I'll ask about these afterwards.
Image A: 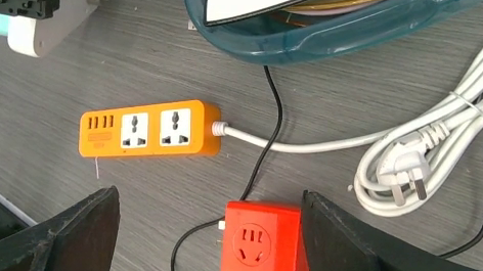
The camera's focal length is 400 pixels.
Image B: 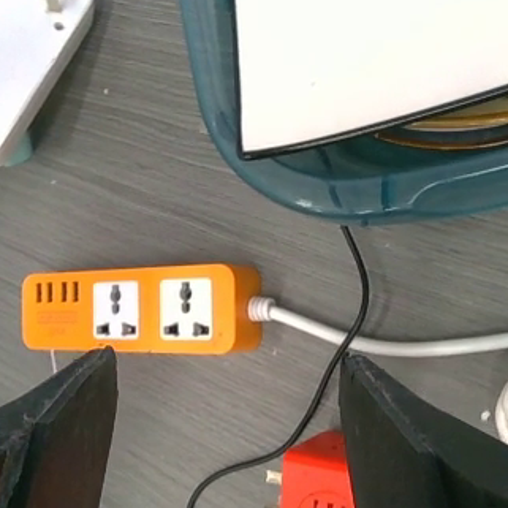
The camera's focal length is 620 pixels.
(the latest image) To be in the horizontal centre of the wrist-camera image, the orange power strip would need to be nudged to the right.
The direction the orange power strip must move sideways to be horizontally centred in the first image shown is right.
